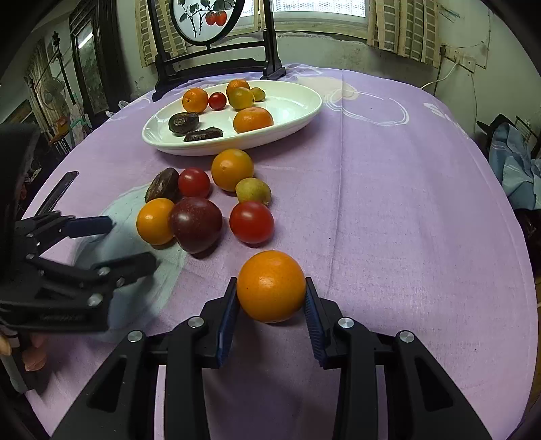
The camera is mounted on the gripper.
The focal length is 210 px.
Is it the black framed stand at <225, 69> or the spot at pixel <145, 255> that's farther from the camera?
black framed stand at <225, 69>
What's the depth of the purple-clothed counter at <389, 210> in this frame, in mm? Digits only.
153
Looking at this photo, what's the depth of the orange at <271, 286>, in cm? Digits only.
9.5
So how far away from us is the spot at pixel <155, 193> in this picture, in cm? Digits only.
16.2
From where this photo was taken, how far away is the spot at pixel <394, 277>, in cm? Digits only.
12.1
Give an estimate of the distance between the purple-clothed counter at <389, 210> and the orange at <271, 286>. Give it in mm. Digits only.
122
